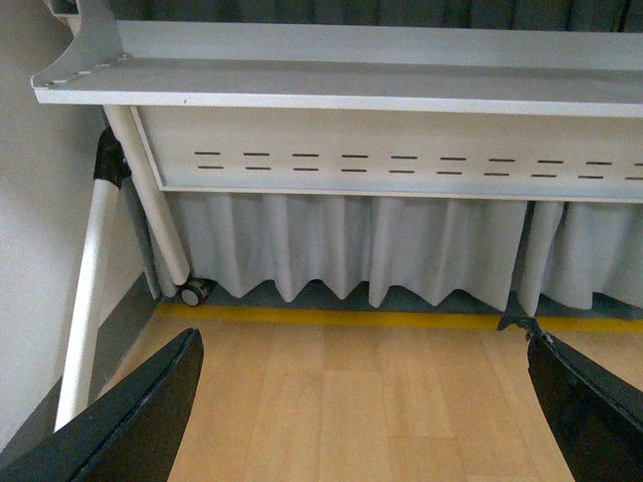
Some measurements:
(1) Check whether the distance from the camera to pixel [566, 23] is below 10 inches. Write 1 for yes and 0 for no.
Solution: 0
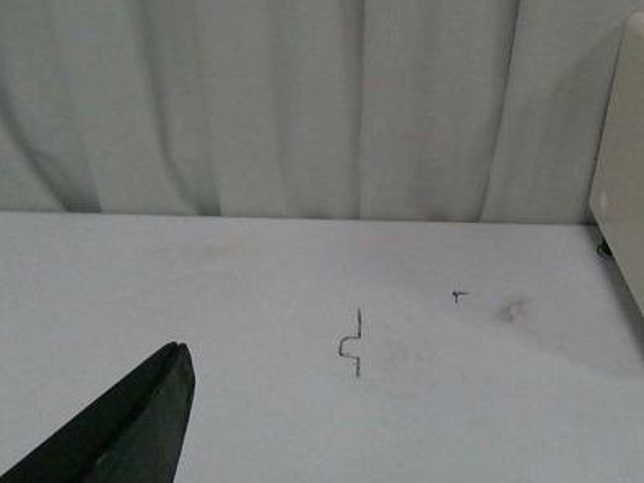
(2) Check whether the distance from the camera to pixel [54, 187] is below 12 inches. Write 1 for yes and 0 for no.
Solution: 0
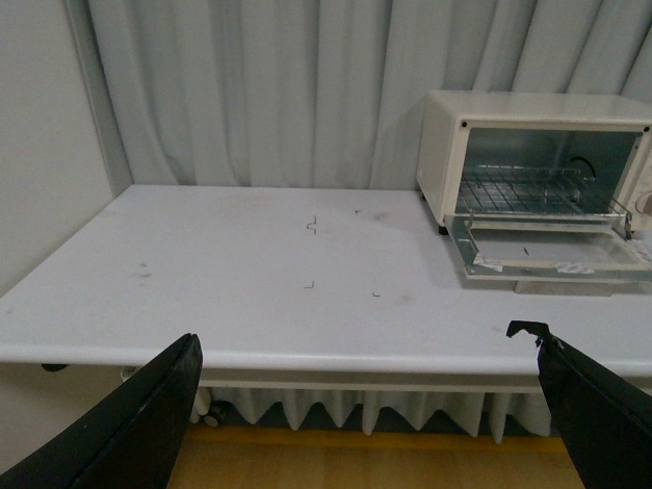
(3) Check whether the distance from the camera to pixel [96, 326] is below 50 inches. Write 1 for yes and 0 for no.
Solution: 1
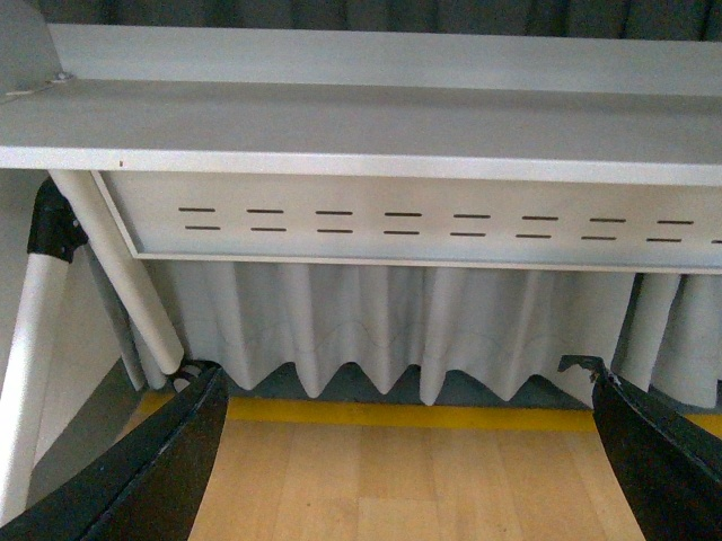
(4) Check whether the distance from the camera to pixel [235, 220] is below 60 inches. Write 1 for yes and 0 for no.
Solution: 1
